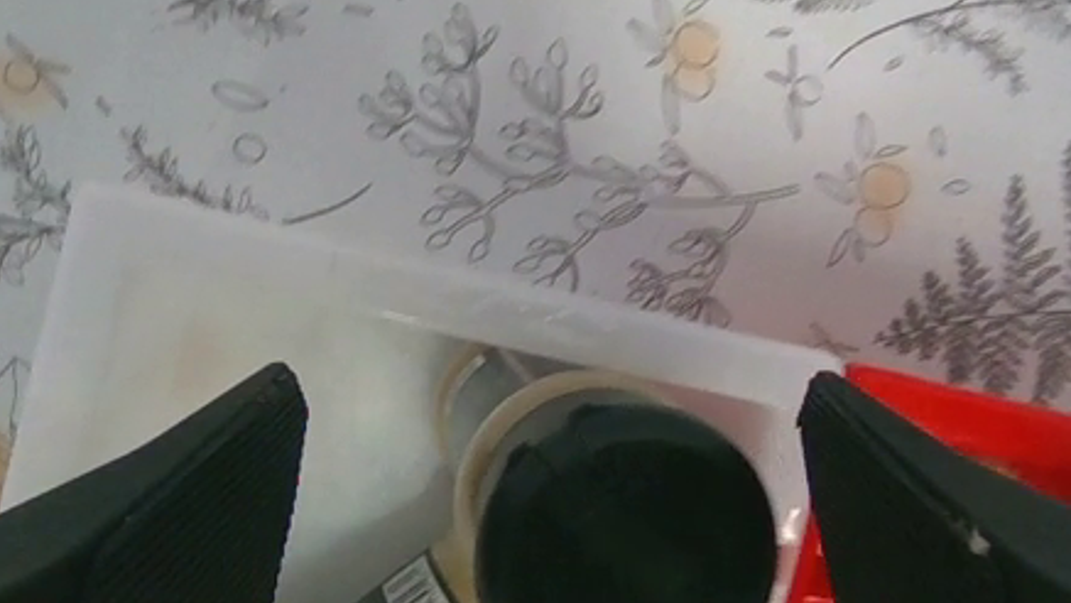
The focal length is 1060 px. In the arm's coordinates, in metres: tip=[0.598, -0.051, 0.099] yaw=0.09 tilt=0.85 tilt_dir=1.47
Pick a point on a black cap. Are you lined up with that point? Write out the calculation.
Black cap: pixel (628, 520)
Where the gripper would land if lowered straight down: (556, 383)
Error right in the image ≈ 0.007 m
Error up in the image ≈ -0.015 m
Image right, in the arm's axes = (cos(yaw), sin(yaw)) = (cos(0.09), sin(0.09)) = (0.996, 0.090)
Image up, in the arm's axes = (-sin(yaw), cos(yaw)) = (-0.090, 0.996)
Move = error right · image right + error up · image up = 0.007 · (0.996, 0.090) + (-0.015) · (-0.090, 0.996) = (0.008, -0.014) m
Goal = tip + move = (0.598, -0.051) + (0.008, -0.014) = (0.606, -0.065) m
Distance to move = √(0.008² + (-0.014)²) = 0.016 m
Lined up (within 0.02 m)? 0.016 < 0.02, so yes
